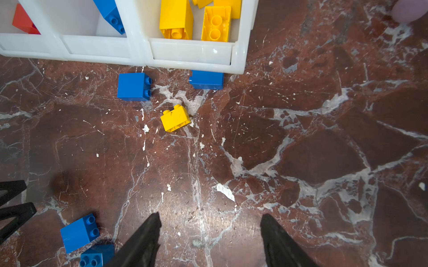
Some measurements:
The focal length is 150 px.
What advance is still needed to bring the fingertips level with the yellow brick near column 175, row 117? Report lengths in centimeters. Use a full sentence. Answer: Measured along the approach axis, the fingertips are short of the yellow brick near column 175, row 117 by 12cm.
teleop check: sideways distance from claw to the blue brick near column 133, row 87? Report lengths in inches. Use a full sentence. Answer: With respect to the gripper tips, the lateral displacement of the blue brick near column 133, row 87 is 4in to the left.
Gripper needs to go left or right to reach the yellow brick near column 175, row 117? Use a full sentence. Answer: To grasp the yellow brick near column 175, row 117, the jaws have to slide left.
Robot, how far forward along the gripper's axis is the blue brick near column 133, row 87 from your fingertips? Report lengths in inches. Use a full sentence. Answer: Only counting the approach direction, the blue brick near column 133, row 87 is forward of the fingertip plane by 6in.
